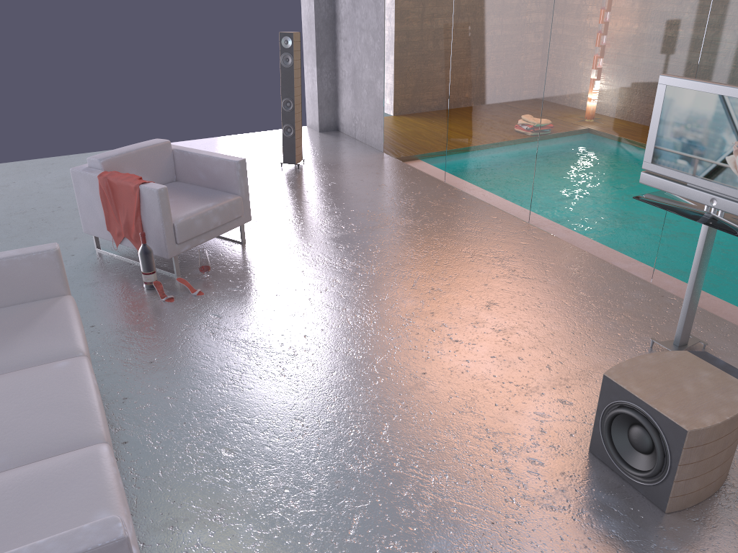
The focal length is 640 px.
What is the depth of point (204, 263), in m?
4.78
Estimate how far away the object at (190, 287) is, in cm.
464.9
